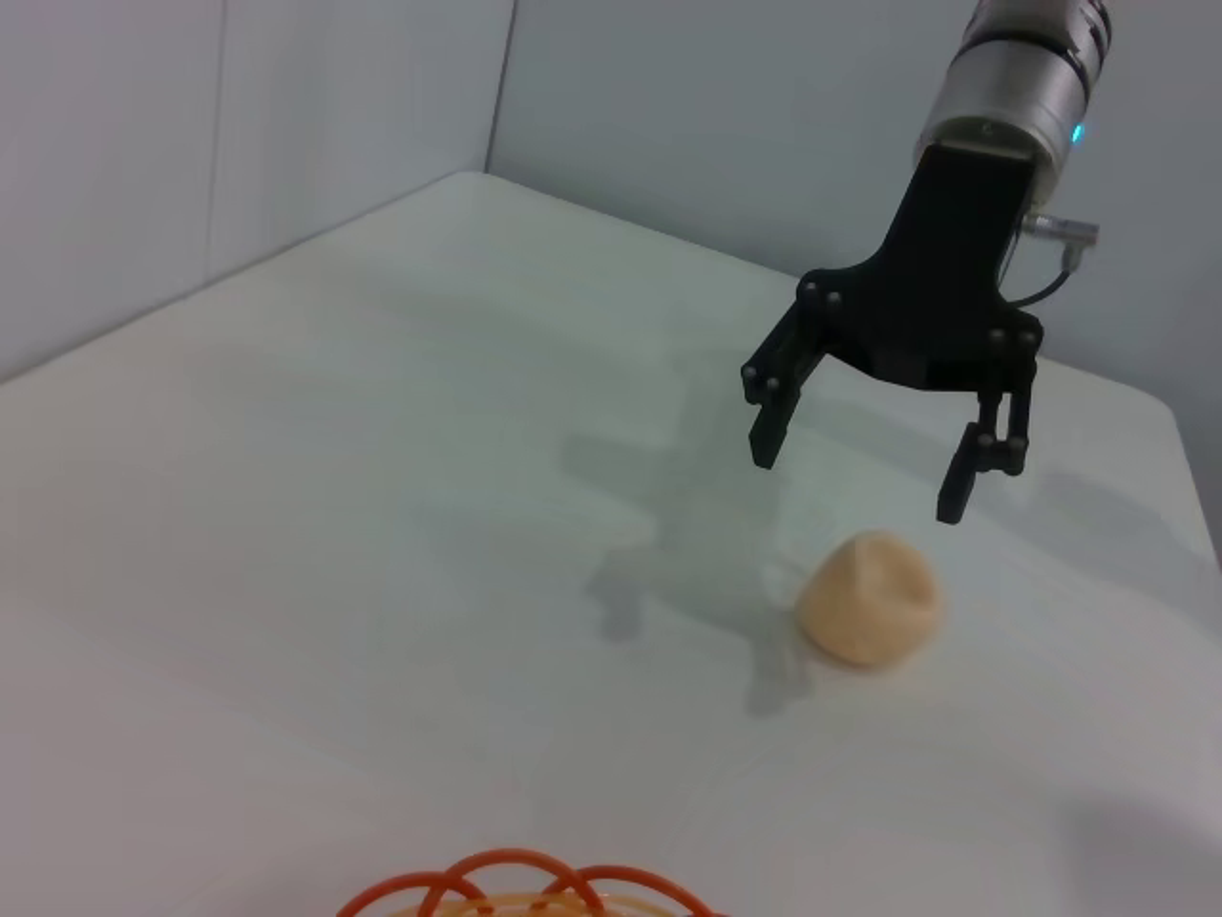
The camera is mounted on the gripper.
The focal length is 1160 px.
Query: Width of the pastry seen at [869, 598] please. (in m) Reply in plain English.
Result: A grasp on the pastry seen at [869, 598] requires a jaw opening of about 0.053 meters.
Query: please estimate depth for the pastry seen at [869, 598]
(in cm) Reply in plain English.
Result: From the lens, the pastry seen at [869, 598] is about 48.6 centimeters away.
